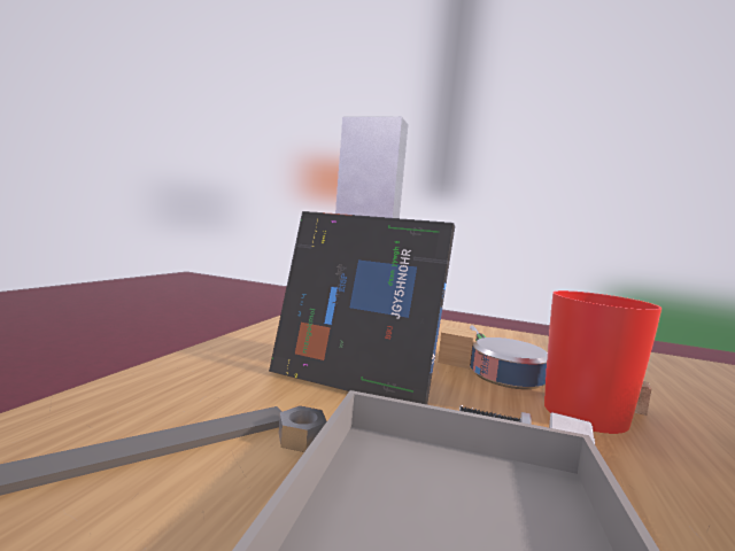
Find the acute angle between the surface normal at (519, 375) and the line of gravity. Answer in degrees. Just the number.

90

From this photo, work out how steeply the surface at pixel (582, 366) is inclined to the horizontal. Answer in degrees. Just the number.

86

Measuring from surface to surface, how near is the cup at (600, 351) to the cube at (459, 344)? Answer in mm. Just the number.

92

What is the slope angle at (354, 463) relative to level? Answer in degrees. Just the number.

0

